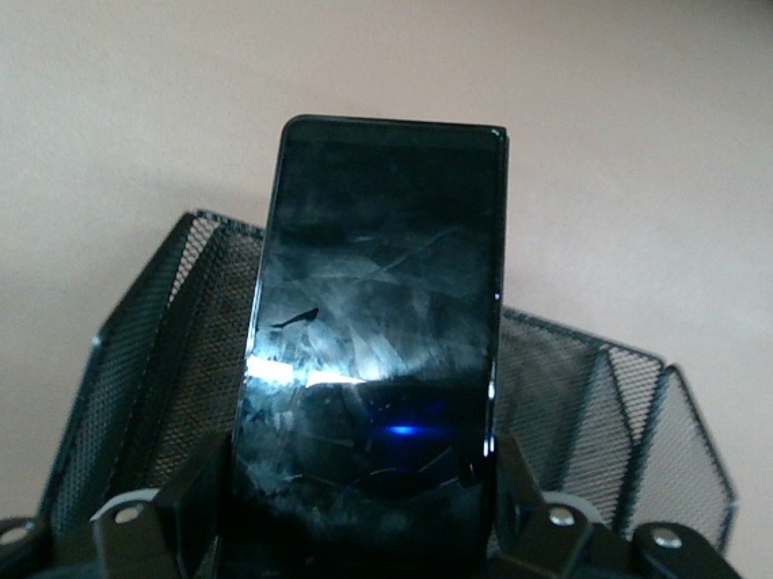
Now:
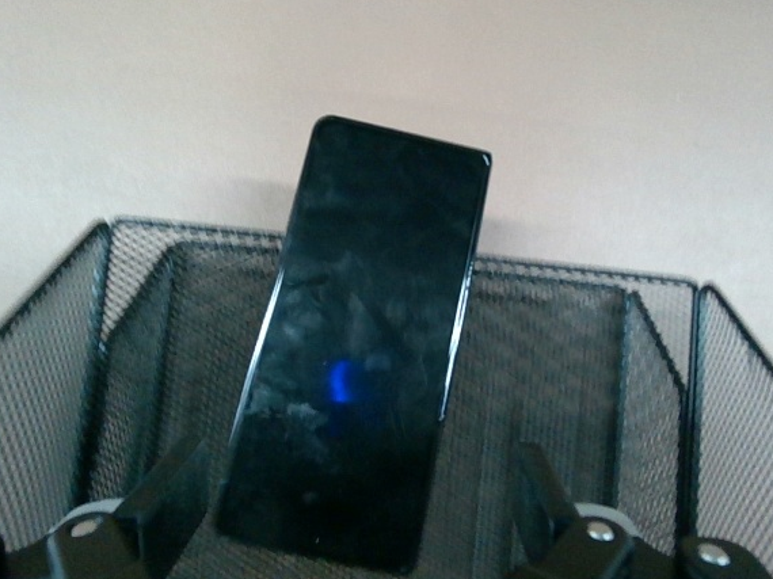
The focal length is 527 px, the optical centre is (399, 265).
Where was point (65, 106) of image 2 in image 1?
[95, 101]
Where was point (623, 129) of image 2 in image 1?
[602, 205]
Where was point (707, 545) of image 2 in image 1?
on the gripper
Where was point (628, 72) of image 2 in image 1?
[615, 155]
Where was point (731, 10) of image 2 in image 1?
[709, 114]
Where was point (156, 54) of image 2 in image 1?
[191, 65]
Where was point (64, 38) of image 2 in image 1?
[102, 33]
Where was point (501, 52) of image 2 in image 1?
[509, 118]
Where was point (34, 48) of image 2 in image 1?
[71, 37]
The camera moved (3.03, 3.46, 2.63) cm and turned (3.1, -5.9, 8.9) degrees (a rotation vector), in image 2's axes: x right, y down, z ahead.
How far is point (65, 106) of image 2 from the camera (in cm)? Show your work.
In image 1: (95, 101)
Lens distortion: small
Corrected for the turn = (95, 101) rotated by (-3.1, 5.9, -8.9) degrees = (149, 181)
Disparity in x = 149 - 65 = 84 px
Pixels from centre = 149 - 399 = -250 px
Depth = (focal length * move right - pixels from centre * move ahead) / disparity = (527 * 3.03 - (-250) * 2.63) / 84 = (1596.81 - (-657.5)) / 84 = 2254.31 / 84 = 26.8 cm
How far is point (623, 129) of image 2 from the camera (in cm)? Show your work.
In image 1: (602, 205)
Lens distortion: small
Corrected for the turn = (602, 205) rotated by (-3.1, 5.9, -8.9) degrees = (655, 195)
Disparity in y = 195 - 129 = 66 px
Pixels from centre = 195 - 265 = -70 px
Depth = (focal length * move down - pixels from centre * move ahead) / disparity = (527 * 3.46 - (-70) * 2.63) / 66 = (1823.42 - (-184.1)) / 66 = 2007.52 / 66 = 30.4 cm
